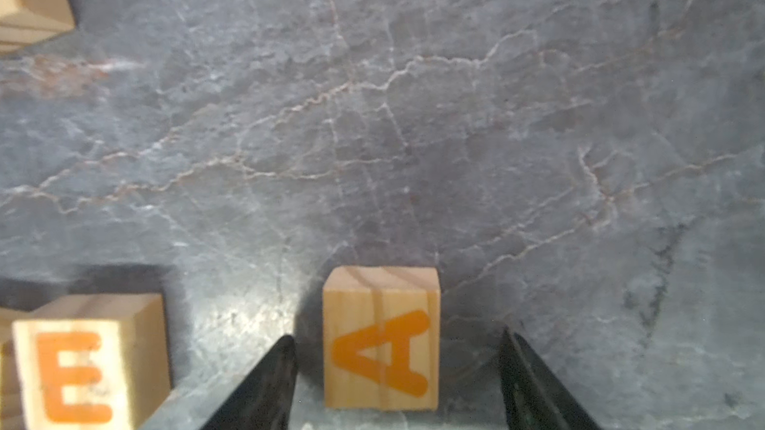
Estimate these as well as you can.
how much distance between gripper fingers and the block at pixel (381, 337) The fingertips are 0.8 in from the block at pixel (381, 337).
